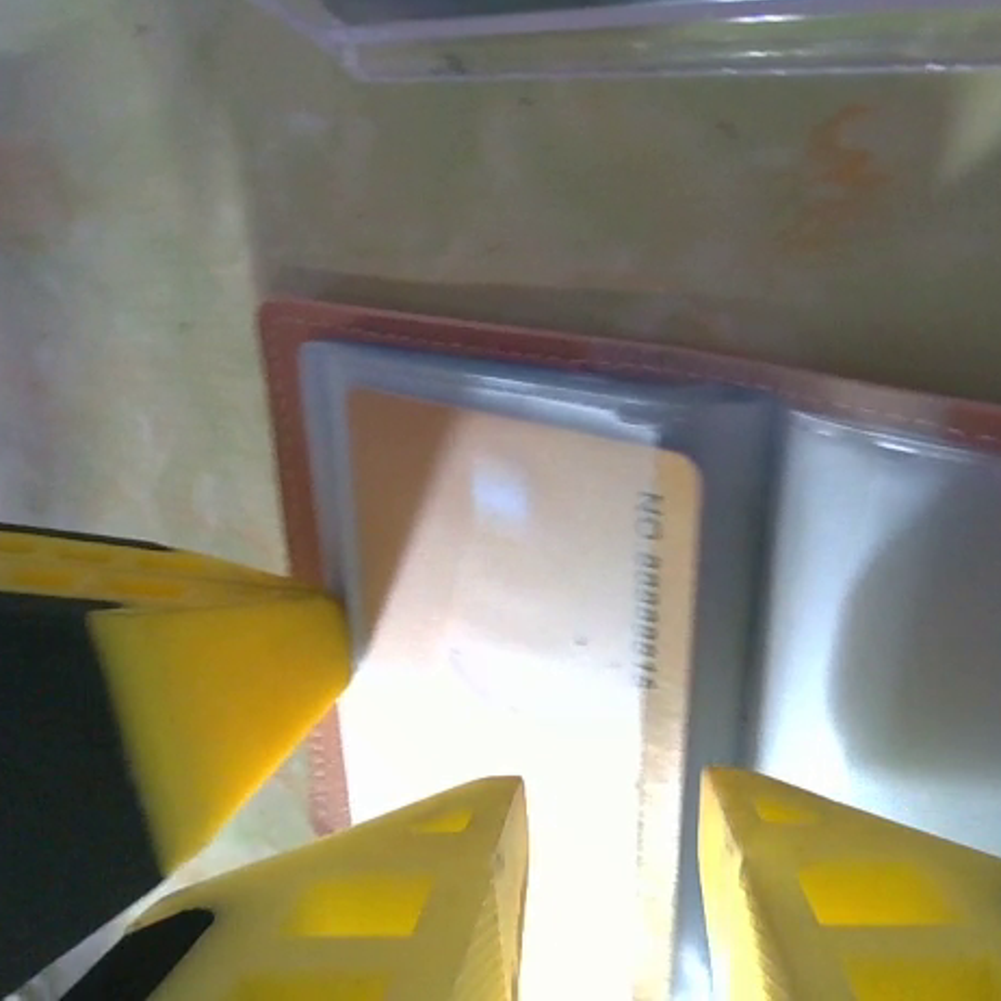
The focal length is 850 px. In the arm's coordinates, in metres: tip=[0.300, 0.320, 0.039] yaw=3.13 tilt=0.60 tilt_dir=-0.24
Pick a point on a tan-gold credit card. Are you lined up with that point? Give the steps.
Tan-gold credit card: pixel (525, 592)
Spot straight below the gripper: (662, 761)
Offset right in the image ≈ -0.019 m
Offset up in the image ≈ 0.018 m
Image right, in the arm's axes = (cos(yaw), sin(yaw)) = (cos(3.13), sin(3.13)) = (-1.000, 0.012)
Image up, in the arm's axes = (-sin(yaw), cos(yaw)) = (-0.012, -1.000)
Move = offset right × image right + offset up × image up = -0.019 × (-1.000, 0.012) + 0.018 × (-0.012, -1.000) = (0.019, -0.018) m
Goal = tip + move = (0.300, 0.320) + (0.019, -0.018) = (0.319, 0.302) m
Distance to move = √(0.019² + (-0.018)²) = 0.026 m
Lined up (within 0.02 m)? 0.026 ≥ 0.02, so no
